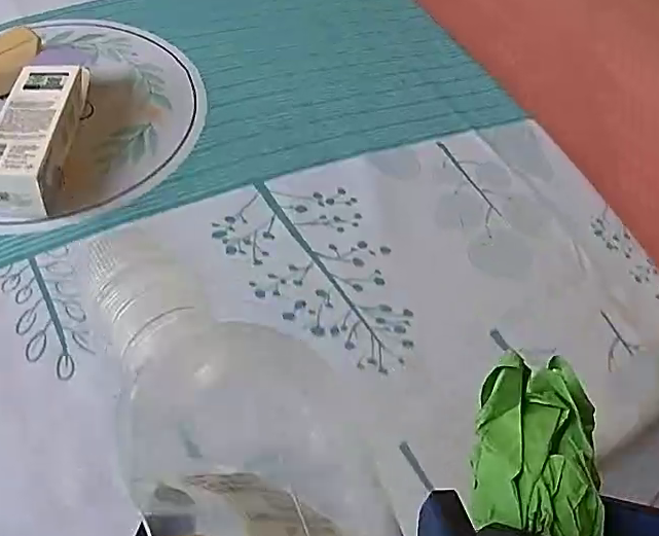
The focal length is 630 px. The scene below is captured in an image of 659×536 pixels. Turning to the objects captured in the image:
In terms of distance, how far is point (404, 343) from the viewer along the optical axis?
0.307m

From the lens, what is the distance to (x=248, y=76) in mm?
409

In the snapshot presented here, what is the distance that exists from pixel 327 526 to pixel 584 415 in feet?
0.330

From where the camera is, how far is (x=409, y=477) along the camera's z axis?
0.870 feet

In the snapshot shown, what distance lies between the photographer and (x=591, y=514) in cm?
15.3

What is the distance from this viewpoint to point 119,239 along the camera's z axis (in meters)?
0.308

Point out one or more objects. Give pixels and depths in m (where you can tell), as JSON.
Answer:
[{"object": "white box", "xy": [29, 142], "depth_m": 0.289}, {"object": "clear plastic bottle", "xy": [245, 472]}, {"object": "green wad", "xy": [538, 452], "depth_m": 0.159}, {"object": "white-and-teal leaf-print cloth", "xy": [327, 60], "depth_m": 0.440}]

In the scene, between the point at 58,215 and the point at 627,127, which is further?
the point at 627,127

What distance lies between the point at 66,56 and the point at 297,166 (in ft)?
0.608

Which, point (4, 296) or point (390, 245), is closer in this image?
point (4, 296)

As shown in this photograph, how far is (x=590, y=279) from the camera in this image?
1.202 feet

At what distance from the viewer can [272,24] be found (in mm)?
457

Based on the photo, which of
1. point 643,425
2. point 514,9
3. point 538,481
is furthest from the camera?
point 514,9

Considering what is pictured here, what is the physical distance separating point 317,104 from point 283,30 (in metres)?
0.092

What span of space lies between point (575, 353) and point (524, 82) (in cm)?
52.2

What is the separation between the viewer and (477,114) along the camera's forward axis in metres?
0.439

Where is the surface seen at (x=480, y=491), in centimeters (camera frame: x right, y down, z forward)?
(4.2, 6.1, 16.3)

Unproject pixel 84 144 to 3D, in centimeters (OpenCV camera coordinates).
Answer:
(-14.0, -7.5, 34.4)
